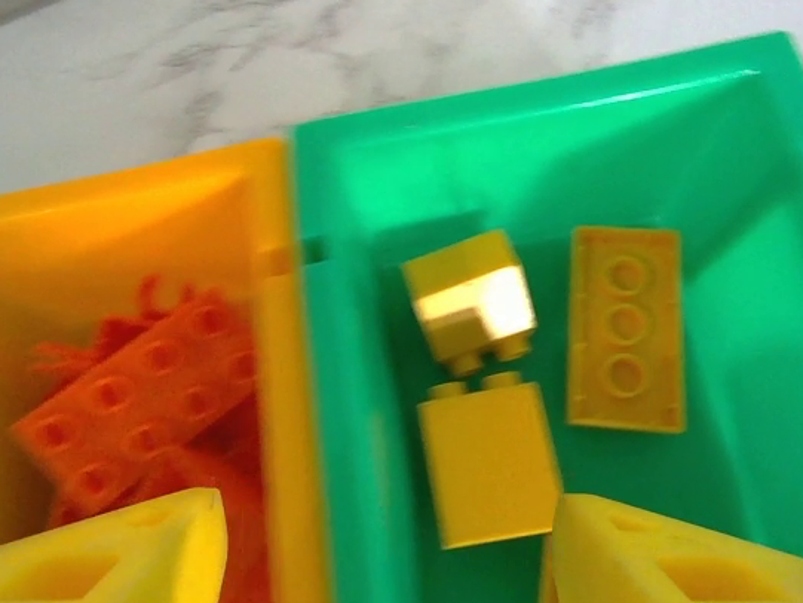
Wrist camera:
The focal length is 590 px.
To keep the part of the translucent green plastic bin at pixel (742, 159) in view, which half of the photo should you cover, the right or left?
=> left
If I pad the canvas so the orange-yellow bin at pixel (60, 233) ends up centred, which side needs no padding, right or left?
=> right
